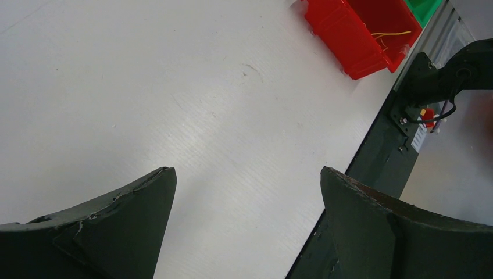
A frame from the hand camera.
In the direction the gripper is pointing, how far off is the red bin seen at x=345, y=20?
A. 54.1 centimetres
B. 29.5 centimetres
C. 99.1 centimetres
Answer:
B
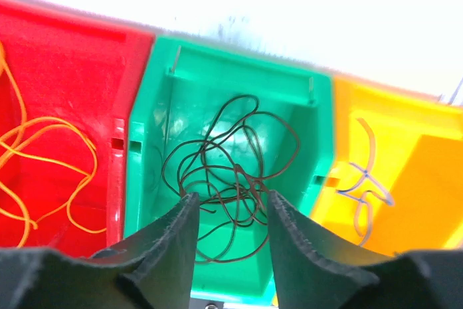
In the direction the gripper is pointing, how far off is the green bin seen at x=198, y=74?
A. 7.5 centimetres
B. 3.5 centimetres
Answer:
A
